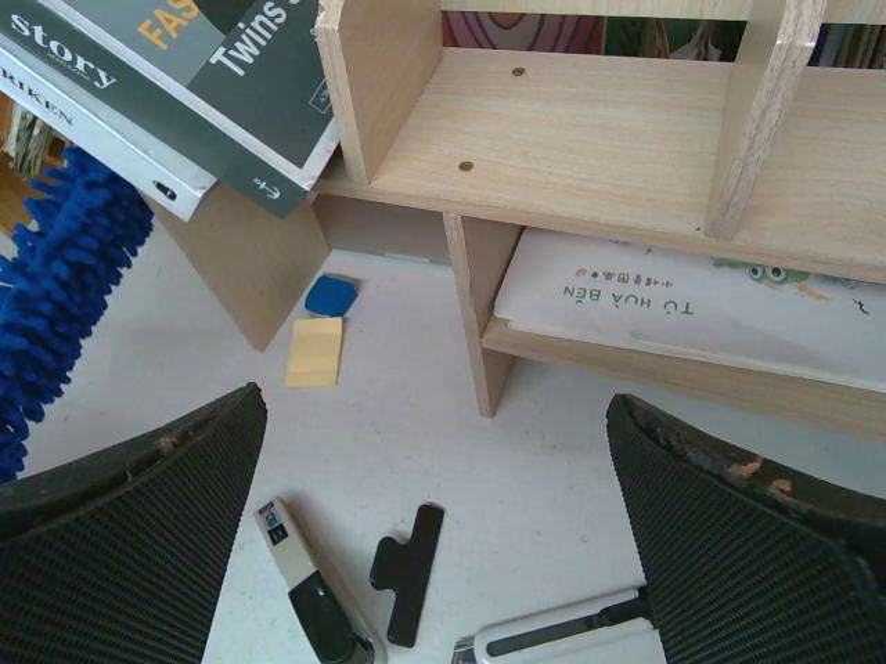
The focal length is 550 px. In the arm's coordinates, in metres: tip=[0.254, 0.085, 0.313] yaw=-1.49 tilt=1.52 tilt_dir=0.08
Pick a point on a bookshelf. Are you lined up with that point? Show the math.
Bookshelf: at (749, 159)
Where the gripper would land if it went straight down: (501, 618)
Error right in the image ~ 0.119 m
Error up in the image ~ 0.106 m
Image right, in the arm's axes = (cos(yaw), sin(yaw)) = (cos(-1.49), sin(-1.49)) = (0.081, -0.997)
Image up, in the arm's axes = (-sin(yaw), cos(yaw)) = (0.997, 0.081)
Move = error right * image right + error up * image up = 0.119 * (0.081, -0.997) + 0.106 * (0.997, 0.081) = (0.115, -0.110) m
Target = tip + move = (0.254, 0.085) + (0.115, -0.110) = (0.369, -0.025) m
Distance to move = sqrt(0.115**2 + (-0.110)**2) = 0.159 m
Lined up (within 0.02 m)? 0.159 >= 0.02, so no
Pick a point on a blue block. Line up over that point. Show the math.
Blue block: at (330, 298)
Where the gripper would land if it went straight down: (501, 618)
Error right in the image ~ -0.160 m
Error up in the image ~ 0.304 m
Image right, in the arm's axes = (cos(yaw), sin(yaw)) = (cos(-1.49), sin(-1.49)) = (0.081, -0.997)
Image up, in the arm's axes = (-sin(yaw), cos(yaw)) = (0.997, 0.081)
Move = error right * image right + error up * image up = -0.160 * (0.081, -0.997) + 0.304 * (0.997, 0.081) = (0.290, 0.184) m
Target = tip + move = (0.254, 0.085) + (0.290, 0.184) = (0.544, 0.269) m
Distance to move = sqrt(0.290**2 + 0.184**2) = 0.343 m
Already lined up (within 0.02 m)? 0.343 >= 0.02, so no
